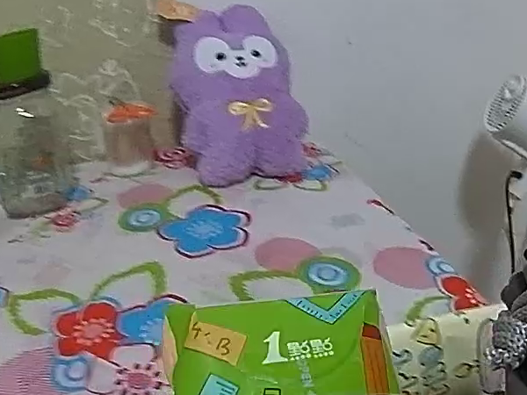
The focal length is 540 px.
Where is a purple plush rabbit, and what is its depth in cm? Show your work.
Location: (246, 122)
Endpoints: (182, 107), (289, 83)
Size in pixels = sqrt((289 - 182)**2 + (107 - 83)**2) = 110 px
Real size ~ 11.9 cm
Distance from the camera = focal length * real size / size in pixels = 540 * 11.9 / 110 = 58.4 cm
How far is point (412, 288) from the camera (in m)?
0.406
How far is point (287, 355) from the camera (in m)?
0.116
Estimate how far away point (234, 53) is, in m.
0.551
